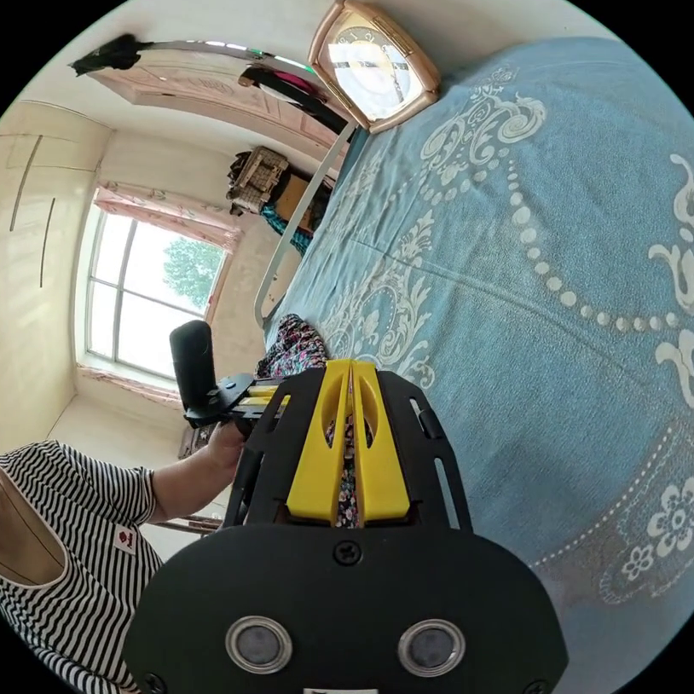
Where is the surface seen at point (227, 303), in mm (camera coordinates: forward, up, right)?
(3495, 719, -1879)

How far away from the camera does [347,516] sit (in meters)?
0.226

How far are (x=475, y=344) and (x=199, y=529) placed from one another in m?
1.821

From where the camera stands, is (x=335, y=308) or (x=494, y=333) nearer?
(x=494, y=333)

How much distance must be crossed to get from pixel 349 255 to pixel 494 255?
0.398 m

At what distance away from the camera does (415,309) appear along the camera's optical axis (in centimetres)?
29.7

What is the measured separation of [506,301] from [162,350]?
4.886 m

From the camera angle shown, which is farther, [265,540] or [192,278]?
[192,278]

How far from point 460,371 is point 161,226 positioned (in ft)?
12.974

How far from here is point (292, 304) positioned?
2.962ft

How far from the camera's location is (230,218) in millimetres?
2835

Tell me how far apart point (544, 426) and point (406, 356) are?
17.6 cm

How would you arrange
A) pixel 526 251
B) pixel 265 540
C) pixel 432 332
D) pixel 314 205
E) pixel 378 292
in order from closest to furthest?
pixel 265 540 < pixel 526 251 < pixel 432 332 < pixel 378 292 < pixel 314 205

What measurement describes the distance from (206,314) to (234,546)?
163.27 inches

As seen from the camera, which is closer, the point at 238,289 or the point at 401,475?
the point at 401,475

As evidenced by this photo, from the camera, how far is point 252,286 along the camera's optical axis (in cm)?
348.6

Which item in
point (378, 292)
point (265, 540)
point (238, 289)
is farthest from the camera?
point (238, 289)

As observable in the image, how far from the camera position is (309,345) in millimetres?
532

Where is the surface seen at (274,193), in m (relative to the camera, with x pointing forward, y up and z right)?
(2.234, 1.660, -0.771)

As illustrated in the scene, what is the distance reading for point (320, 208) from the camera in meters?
2.410

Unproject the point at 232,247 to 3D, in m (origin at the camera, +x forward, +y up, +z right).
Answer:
(3.048, 1.433, -1.612)

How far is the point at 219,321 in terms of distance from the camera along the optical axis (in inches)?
141.65

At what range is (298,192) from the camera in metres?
2.353
